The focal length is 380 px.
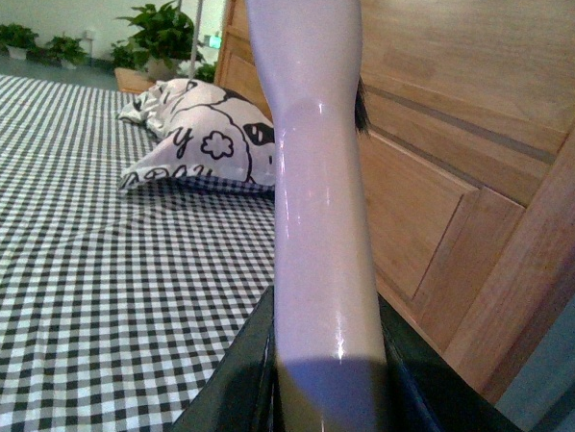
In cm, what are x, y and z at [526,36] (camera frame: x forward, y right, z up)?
(44.2, 27.9, 21.0)

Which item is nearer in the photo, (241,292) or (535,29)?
(535,29)

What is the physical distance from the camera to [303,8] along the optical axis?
11.2 centimetres

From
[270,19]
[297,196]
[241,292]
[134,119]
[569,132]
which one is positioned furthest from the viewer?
[134,119]

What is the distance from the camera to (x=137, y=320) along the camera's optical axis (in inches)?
18.12

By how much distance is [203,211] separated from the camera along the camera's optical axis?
75.4cm

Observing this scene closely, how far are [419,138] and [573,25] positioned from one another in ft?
0.729

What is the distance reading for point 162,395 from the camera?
0.379 meters

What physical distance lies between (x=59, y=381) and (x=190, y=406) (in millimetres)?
384

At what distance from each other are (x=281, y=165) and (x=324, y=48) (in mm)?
38

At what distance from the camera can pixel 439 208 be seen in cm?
53.8

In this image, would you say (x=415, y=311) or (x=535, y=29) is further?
(x=415, y=311)

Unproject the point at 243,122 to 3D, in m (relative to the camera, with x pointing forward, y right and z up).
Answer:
(0.834, -0.095, 0.203)

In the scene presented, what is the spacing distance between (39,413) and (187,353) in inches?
5.77

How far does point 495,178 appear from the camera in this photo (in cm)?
46.2

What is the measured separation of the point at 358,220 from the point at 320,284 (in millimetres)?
19

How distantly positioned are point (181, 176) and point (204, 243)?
0.175m

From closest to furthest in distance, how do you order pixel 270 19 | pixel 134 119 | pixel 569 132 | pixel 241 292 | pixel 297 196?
pixel 297 196 → pixel 270 19 → pixel 569 132 → pixel 241 292 → pixel 134 119

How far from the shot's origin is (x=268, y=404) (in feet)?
0.244

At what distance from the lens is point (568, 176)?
0.369m

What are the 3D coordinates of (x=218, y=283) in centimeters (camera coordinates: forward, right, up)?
(56.8, -10.2, -10.0)

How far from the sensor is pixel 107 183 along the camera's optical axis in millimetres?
760
